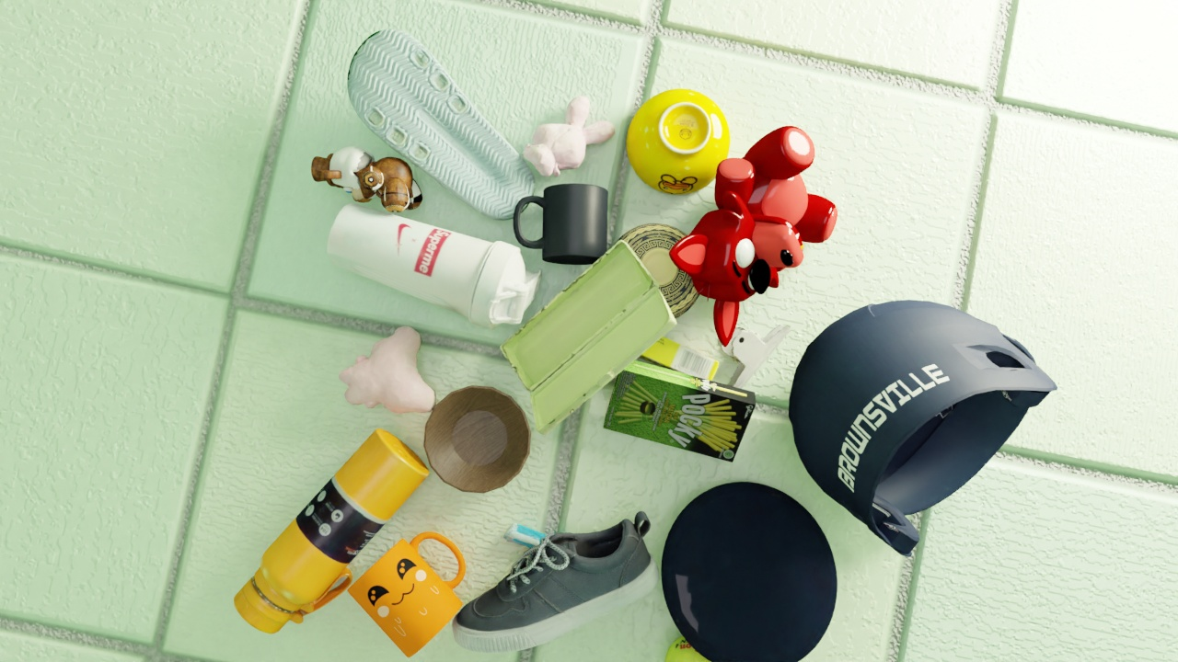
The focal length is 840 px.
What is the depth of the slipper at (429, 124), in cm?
93.4
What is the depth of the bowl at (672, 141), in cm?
93.7
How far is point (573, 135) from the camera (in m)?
0.923
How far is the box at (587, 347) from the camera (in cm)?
88.9
